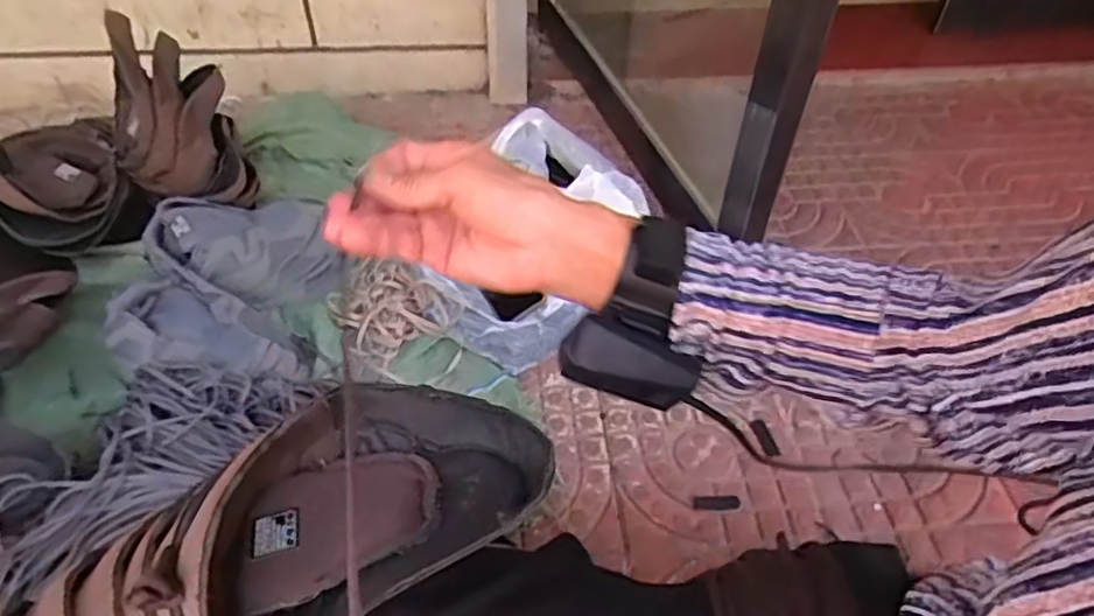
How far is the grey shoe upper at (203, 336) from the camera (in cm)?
98.9
